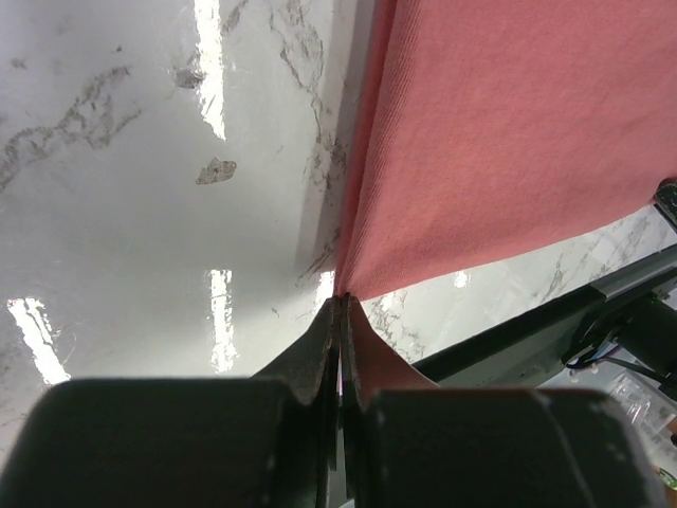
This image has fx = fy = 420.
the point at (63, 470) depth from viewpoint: 3 cm
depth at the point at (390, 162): 12 cm
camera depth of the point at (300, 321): 17 cm
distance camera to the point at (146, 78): 9 cm
